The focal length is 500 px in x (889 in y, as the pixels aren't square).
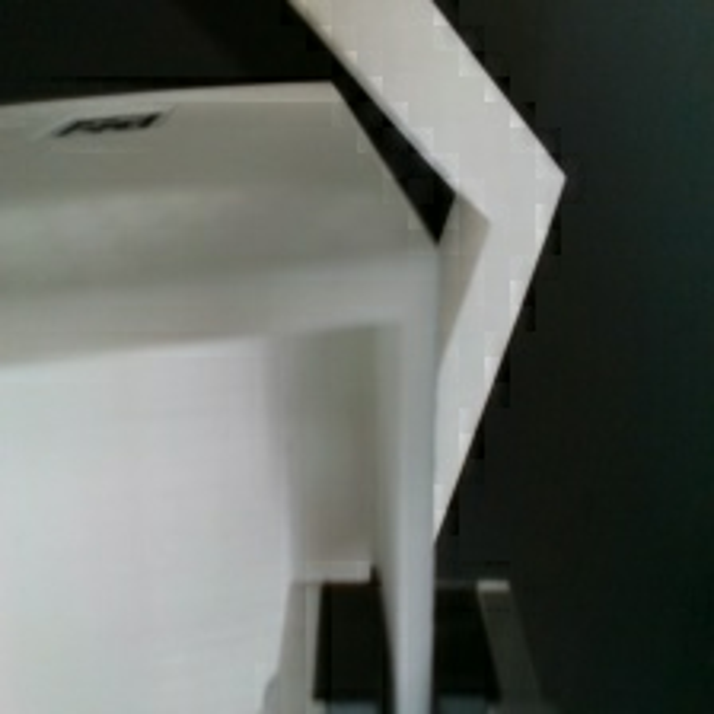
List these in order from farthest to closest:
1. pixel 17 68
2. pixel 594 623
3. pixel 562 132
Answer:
1. pixel 594 623
2. pixel 562 132
3. pixel 17 68

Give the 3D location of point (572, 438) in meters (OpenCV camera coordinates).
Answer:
(0.095, 0.022, 0.229)

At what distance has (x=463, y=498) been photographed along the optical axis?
0.221 meters

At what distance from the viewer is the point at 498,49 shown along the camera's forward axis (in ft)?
0.610

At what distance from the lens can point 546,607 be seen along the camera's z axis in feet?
0.801

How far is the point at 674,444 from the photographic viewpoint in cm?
24.4

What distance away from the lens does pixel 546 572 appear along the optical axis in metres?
0.240

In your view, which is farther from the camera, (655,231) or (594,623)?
(594,623)

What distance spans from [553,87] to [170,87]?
5.47 inches

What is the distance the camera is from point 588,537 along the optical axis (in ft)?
0.794

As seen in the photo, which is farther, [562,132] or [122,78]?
[562,132]

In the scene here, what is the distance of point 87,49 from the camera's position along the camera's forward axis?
0.155 m

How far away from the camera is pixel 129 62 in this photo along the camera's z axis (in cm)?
15.8

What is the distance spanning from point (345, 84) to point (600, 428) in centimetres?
14.7

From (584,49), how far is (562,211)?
35 millimetres

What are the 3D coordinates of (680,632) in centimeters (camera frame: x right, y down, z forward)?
(17.2, 8.5, 27.2)

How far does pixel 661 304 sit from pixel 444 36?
14.0cm

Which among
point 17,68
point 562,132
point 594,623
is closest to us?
point 17,68

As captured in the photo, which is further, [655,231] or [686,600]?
[686,600]

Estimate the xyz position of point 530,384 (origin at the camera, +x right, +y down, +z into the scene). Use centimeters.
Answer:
(7.3, 0.8, 21.8)

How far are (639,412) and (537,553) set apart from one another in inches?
2.36

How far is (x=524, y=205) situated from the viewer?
0.553 feet

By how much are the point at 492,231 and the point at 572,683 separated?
0.162 metres
